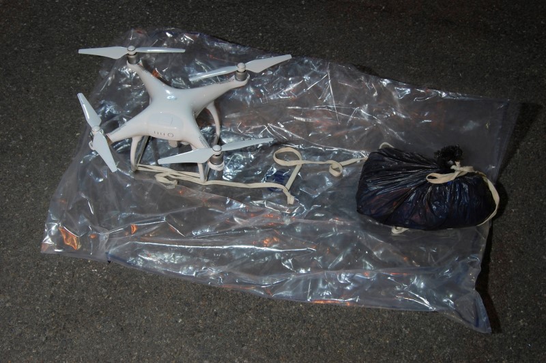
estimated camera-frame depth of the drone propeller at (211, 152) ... 1.63 metres
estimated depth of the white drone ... 1.69 metres
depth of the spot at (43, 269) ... 1.73 metres
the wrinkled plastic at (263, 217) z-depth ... 1.77 metres
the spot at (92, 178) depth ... 1.79 metres
